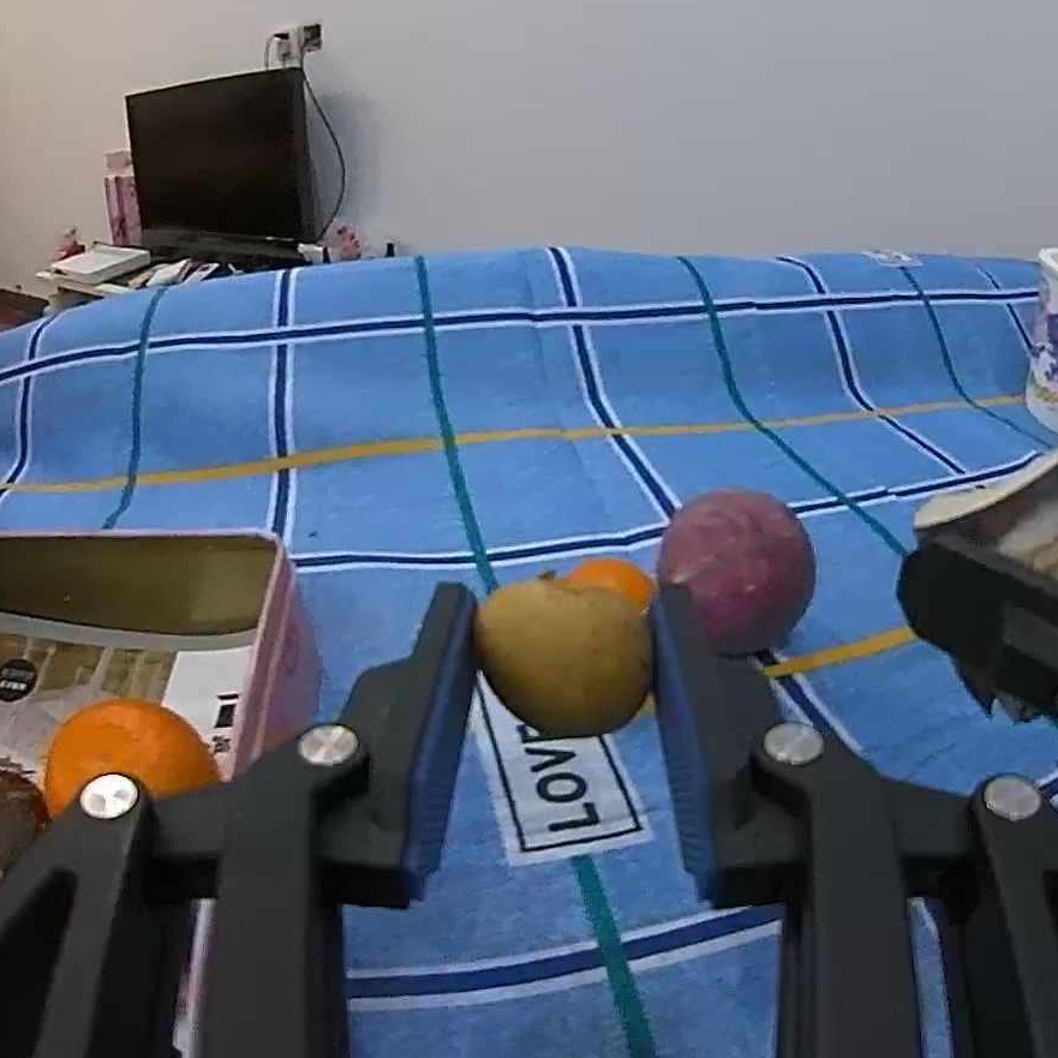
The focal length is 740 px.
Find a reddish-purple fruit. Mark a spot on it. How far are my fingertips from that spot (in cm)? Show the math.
Where the fingertips would meet: pixel (561, 613), depth ≈ 13.1 cm
Reddish-purple fruit: pixel (739, 551), depth ≈ 20.7 cm
Forward = object depth - fingertip depth = 20.7 - 13.1 = 7.6 cm
Right of the fingertips ≈ 5.2 cm
Down from the fingertips ≈ 0.3 cm
Distance = √(forward² + right² + down²) = √(7.6² + 5.2² + 0.3²) = 9.2 cm
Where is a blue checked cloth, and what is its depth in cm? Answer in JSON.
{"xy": [506, 416], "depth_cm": 35.4}
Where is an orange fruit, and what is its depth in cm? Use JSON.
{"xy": [138, 741], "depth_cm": 14.0}
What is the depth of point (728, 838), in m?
0.068
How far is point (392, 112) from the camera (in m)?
1.586
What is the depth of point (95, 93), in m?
2.044
